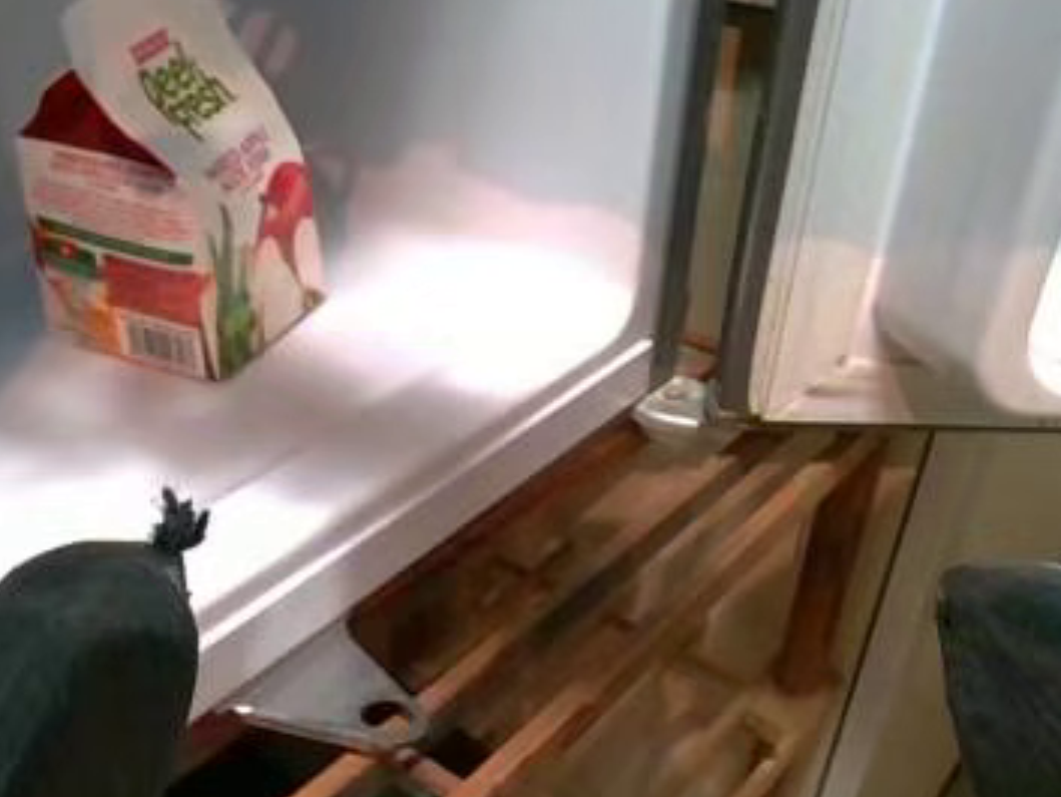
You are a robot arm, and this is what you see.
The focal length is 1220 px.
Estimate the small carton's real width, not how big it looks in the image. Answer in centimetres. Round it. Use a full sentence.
Side to side, the width of the small carton is about 9 cm.
